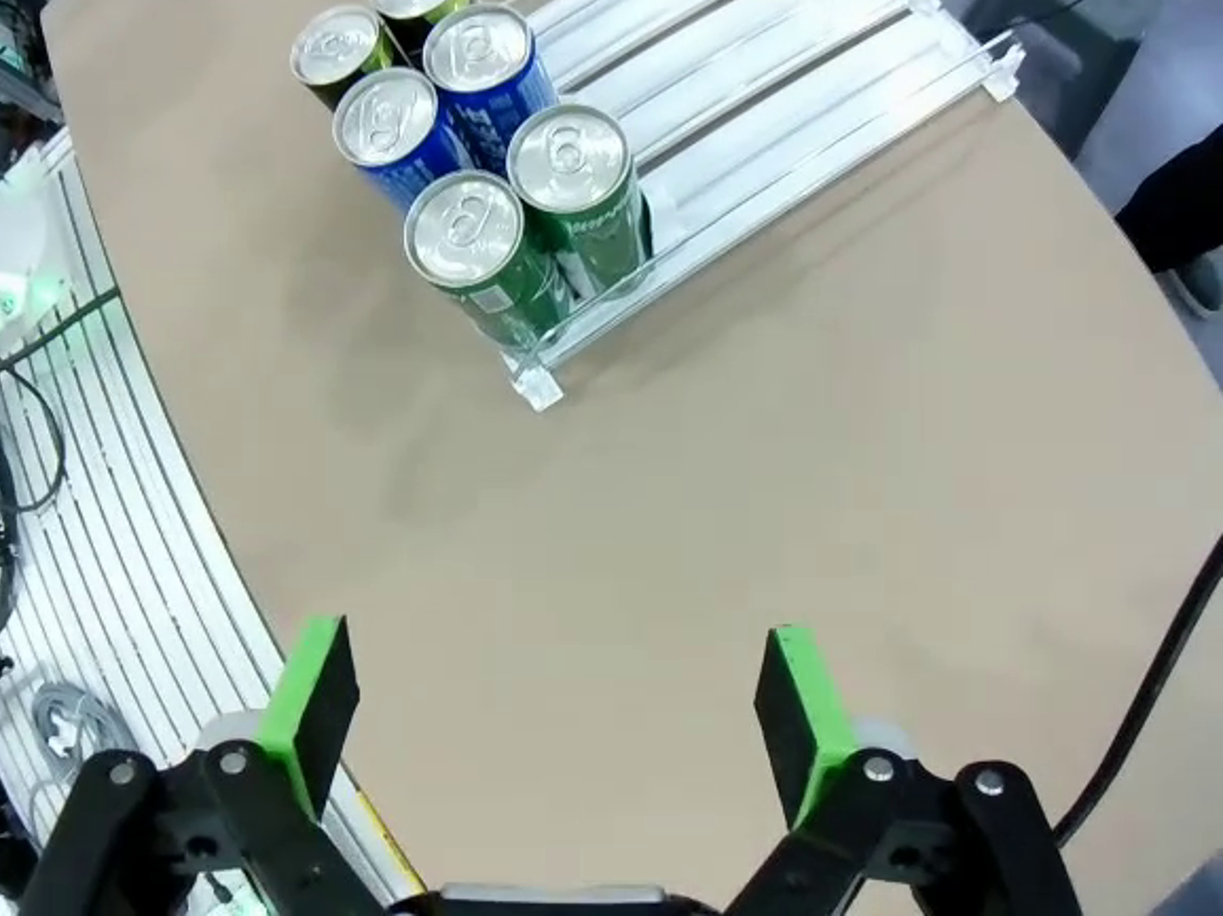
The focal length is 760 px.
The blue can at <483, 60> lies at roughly 31.9 cm from the camera.
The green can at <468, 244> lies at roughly 30.9 cm from the camera.
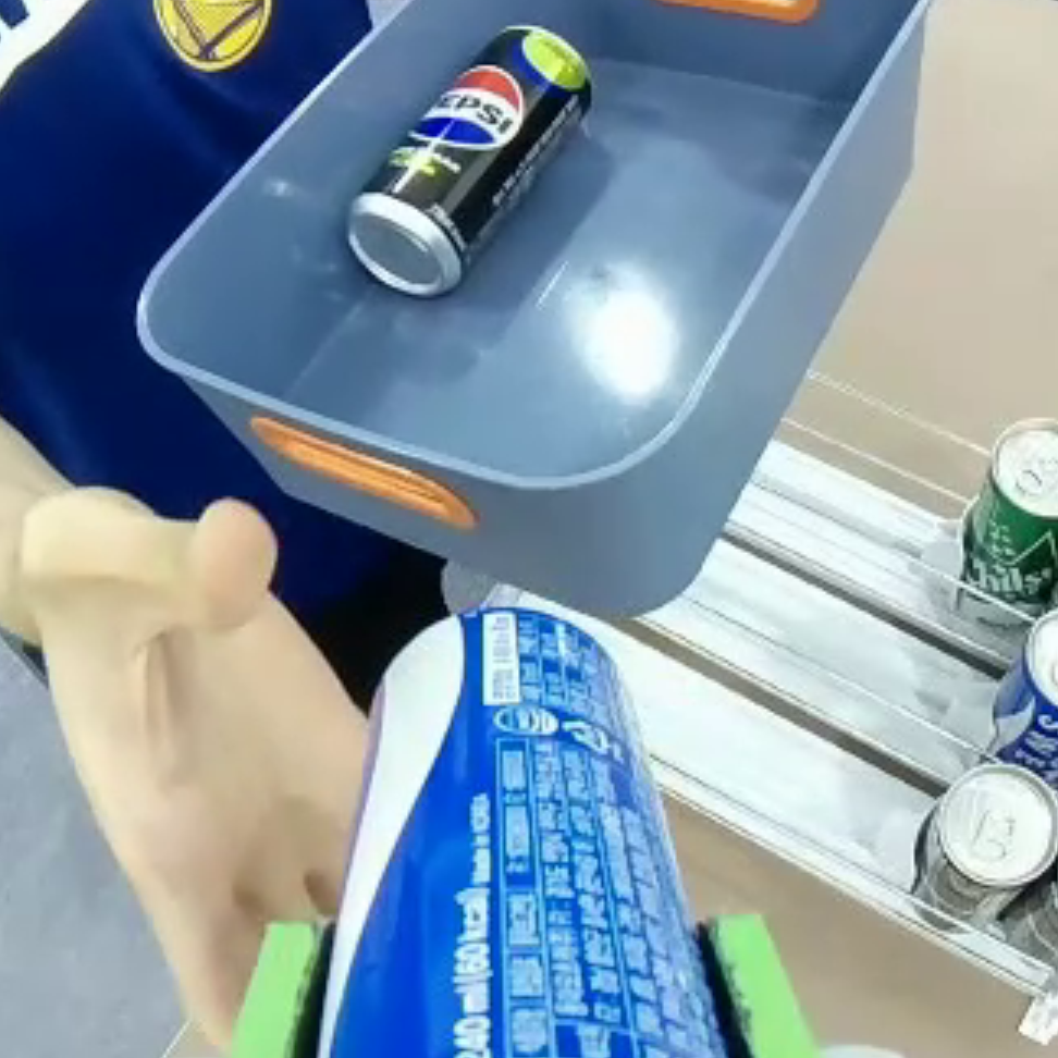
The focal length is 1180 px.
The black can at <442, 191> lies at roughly 43.5 cm from the camera.
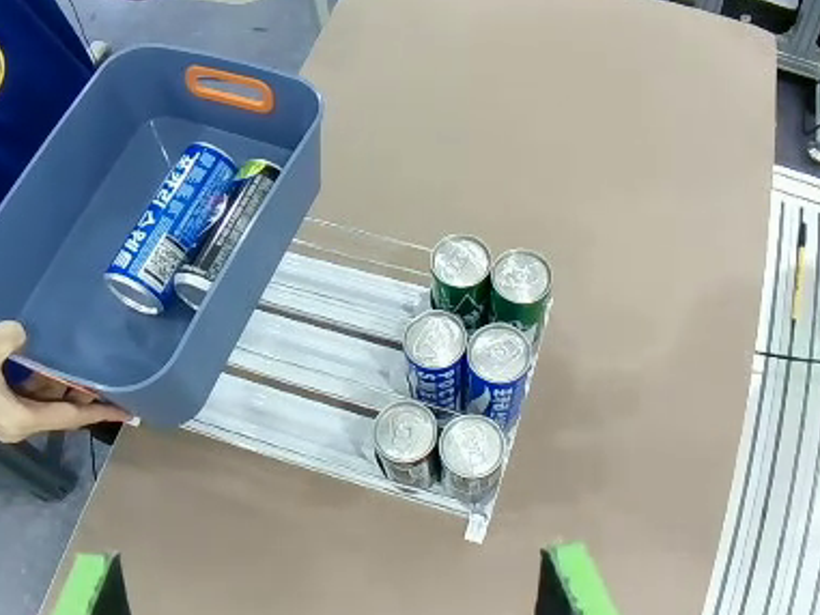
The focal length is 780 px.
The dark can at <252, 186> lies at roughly 58.4 cm from the camera.
